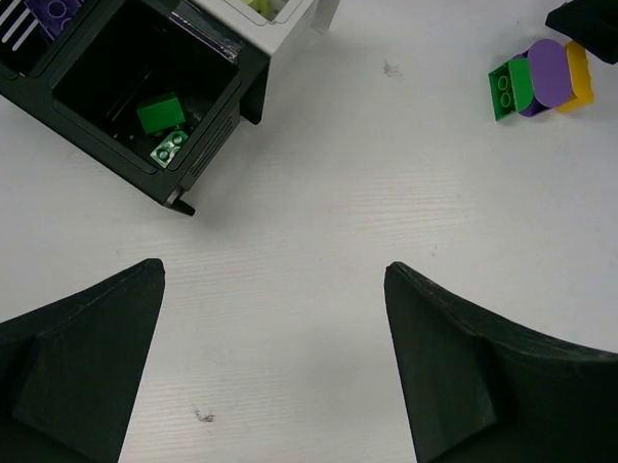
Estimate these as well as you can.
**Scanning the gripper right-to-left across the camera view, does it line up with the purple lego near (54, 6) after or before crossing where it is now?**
after

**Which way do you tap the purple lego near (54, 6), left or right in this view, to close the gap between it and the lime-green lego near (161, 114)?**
right

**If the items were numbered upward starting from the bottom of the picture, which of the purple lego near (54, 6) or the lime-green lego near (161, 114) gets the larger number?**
the purple lego

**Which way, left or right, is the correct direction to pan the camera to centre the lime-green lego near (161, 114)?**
left

